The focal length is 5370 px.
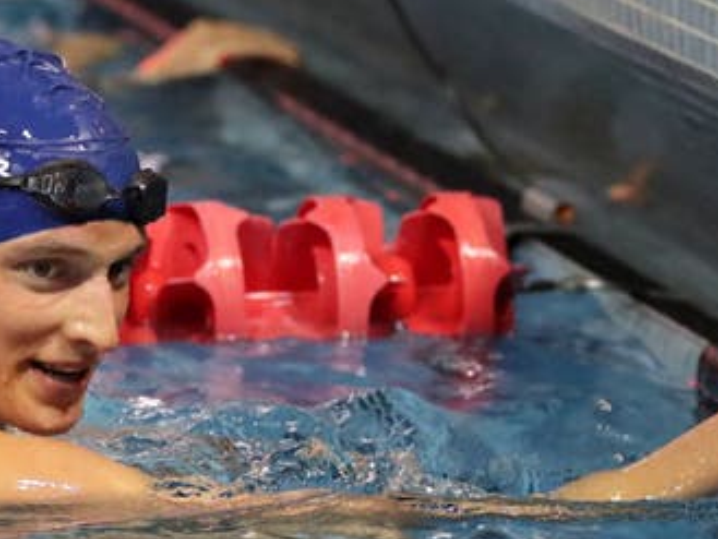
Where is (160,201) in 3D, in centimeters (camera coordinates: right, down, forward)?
(-27, -9, 740)

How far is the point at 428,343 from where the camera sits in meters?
10.3

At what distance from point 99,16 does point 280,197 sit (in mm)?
3504

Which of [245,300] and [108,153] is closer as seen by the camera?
[108,153]

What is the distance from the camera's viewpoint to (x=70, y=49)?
47.3ft

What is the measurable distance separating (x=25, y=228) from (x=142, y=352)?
118 inches

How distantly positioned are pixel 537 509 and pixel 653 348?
2.48 m

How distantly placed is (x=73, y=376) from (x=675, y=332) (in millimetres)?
2894

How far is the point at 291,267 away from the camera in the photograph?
34.4ft

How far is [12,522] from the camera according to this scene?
23.7ft

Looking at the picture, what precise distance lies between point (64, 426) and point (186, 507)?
0.20 m

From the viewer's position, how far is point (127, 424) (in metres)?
8.94

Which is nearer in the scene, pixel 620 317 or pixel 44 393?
pixel 44 393

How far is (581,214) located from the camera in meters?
12.0

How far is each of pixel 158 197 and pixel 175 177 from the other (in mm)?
5272

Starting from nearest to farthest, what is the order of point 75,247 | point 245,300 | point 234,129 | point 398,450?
1. point 75,247
2. point 398,450
3. point 245,300
4. point 234,129

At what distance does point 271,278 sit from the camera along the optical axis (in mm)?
10499

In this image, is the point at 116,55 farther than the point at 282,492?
Yes

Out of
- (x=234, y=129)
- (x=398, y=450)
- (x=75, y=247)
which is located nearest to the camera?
(x=75, y=247)

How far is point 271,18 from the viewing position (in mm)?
15533

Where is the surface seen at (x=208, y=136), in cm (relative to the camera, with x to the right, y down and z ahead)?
(-37, -33, 1322)

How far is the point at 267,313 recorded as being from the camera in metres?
10.4

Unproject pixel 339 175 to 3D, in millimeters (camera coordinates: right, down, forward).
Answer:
(-46, -220, 12573)
